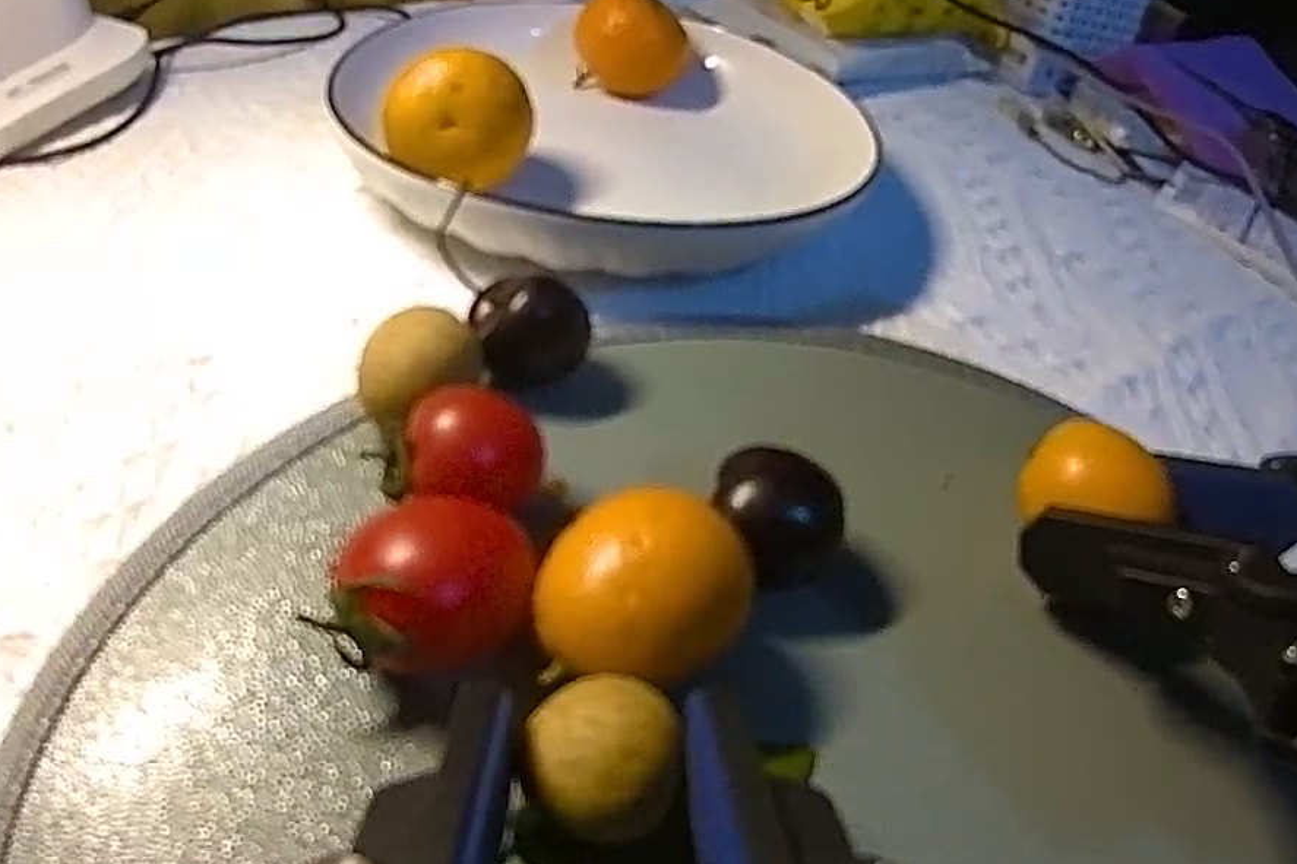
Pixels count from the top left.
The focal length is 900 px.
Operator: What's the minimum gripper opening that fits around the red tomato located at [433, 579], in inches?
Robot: 1.2 in
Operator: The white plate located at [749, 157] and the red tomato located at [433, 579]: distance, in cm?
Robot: 22.0 cm
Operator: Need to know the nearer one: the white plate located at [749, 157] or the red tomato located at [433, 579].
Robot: The red tomato
